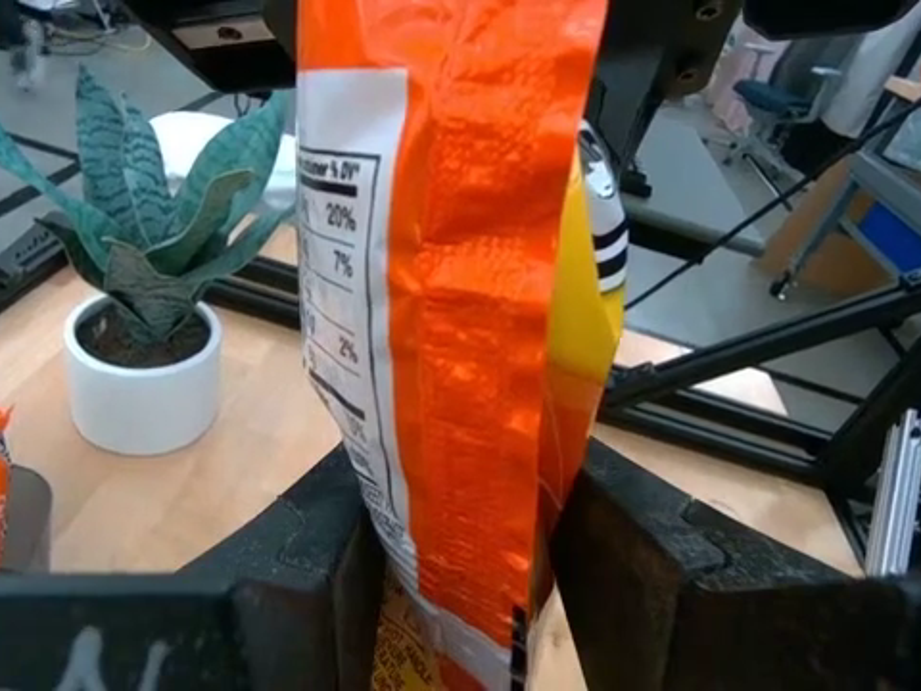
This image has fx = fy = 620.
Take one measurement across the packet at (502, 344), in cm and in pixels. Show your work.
Physical size ≈ 3.5 cm
Edge pixels: (306, 344), (614, 344)
Size in the image = 614 - 306 = 308 px
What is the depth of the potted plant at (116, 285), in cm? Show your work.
Physical size ≈ 23.0 cm
Edge pixels: (107, 91), (125, 454)
Size in the image = sqrt((125 - 107)^2 + (454 - 91)^2) = 363 px
Depth = focal length * physical size / size in the image = 620 * 23.0 / 363 = 39.3 cm
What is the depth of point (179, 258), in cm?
35.7
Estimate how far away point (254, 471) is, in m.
0.43
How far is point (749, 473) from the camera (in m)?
0.56
